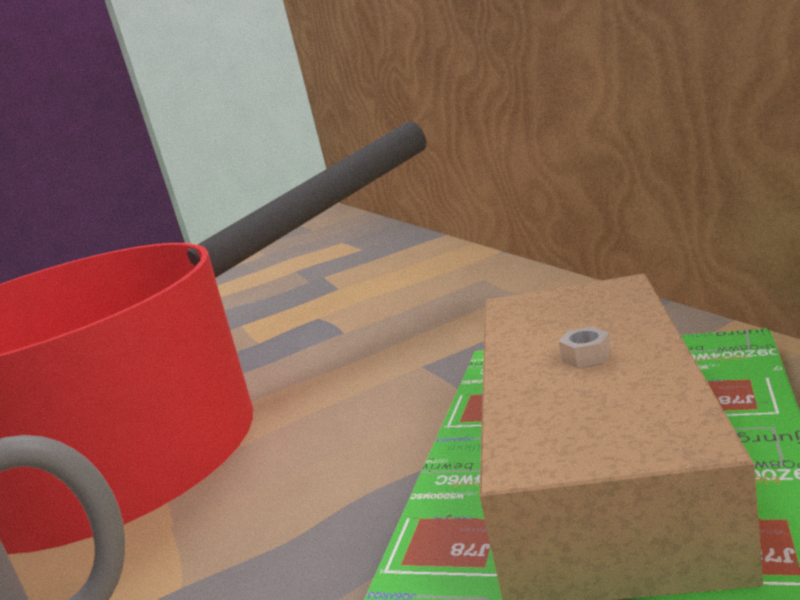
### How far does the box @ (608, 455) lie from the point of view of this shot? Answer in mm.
It's 219 mm away.

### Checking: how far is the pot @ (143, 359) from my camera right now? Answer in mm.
Estimated at 340 mm.

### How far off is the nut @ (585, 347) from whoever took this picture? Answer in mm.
Roughly 270 mm from the viewpoint.

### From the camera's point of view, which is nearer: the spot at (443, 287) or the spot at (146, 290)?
Should be the spot at (146, 290).

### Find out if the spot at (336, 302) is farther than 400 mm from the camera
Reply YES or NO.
YES.

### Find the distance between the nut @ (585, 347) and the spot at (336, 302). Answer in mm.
My estimate is 331 mm.

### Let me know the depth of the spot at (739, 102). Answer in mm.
Looks like 353 mm.

